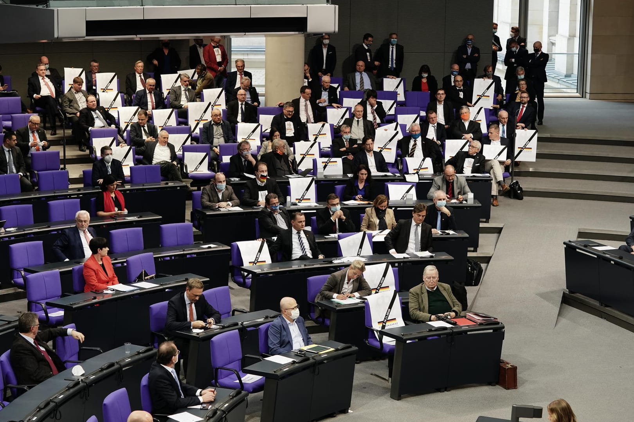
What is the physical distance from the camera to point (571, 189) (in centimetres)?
1485

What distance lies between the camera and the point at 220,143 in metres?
13.8

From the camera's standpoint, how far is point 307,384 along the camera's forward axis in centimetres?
758

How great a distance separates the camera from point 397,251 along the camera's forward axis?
428 inches

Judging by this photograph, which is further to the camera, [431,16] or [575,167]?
[431,16]

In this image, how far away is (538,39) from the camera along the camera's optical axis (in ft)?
71.7

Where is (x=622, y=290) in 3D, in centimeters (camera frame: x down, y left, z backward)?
(94, -361, -1000)

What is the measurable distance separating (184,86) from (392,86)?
4.37m

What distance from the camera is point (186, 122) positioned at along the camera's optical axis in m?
15.1

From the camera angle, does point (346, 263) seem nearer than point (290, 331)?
No

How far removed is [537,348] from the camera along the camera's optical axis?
9508 millimetres

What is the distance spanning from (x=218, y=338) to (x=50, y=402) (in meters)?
1.74

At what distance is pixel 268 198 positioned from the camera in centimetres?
1088

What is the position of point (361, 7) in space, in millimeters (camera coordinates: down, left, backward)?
(-4627, -1000, -19219)

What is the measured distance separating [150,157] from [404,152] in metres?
4.22

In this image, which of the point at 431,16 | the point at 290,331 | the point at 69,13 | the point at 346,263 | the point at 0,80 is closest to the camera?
the point at 290,331

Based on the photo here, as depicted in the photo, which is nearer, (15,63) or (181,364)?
(181,364)

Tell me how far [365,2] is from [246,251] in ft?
35.0

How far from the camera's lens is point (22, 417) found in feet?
19.8

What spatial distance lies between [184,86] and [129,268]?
22.5 ft

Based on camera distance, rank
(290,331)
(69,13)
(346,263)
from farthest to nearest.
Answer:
1. (69,13)
2. (346,263)
3. (290,331)

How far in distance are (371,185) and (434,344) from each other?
4.24 m

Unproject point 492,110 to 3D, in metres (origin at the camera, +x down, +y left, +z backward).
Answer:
(-2.02, -3.53, -16.98)
